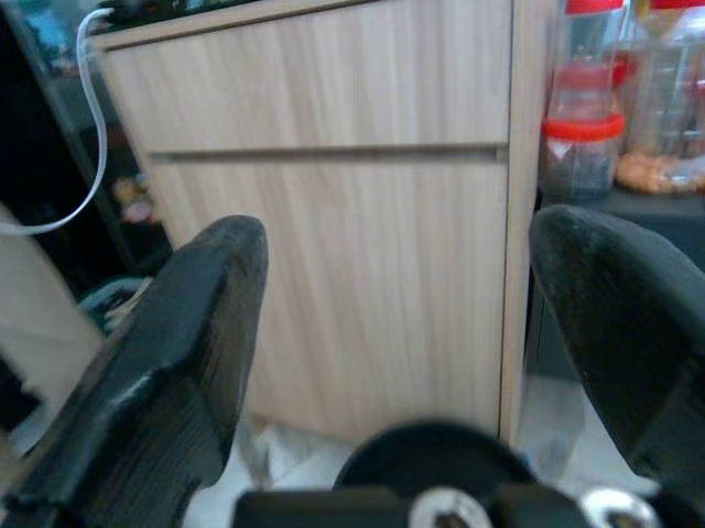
Prompt: What's the distance to the point at (517, 392) from the camera position? No need to be exact. Write numbers in words.
Response: Six hundred two millimetres

Prompt: In the actual world, the point at (313, 21) is how far from the wooden cabinet located at (332, 210)? No need to be exact. Write numbers in words.
Response: Two hundred six millimetres

Prompt: What distance separates the wooden cabinet located at (332, 210) from the camera? No need to be exact. Write numbers in words.
Response: Five hundred forty-five millimetres

Prompt: Give me the range from the camera to the point at (313, 21). No need to be exact. Write numbers in words.
Response: Four hundred twenty-eight millimetres

Prompt: What's the range from the camera to the point at (587, 387)? No need to be exact. Write numbers in words.
Response: Eighty-two millimetres

Prompt: Would you say the point at (491, 348) is behind the point at (521, 145), depth-wise, from the camera's view? Reply YES or NO.
Response: YES

Prompt: Need to know if the point at (384, 52) is further from the camera than the point at (335, 370). Reply YES or NO.
Response: NO

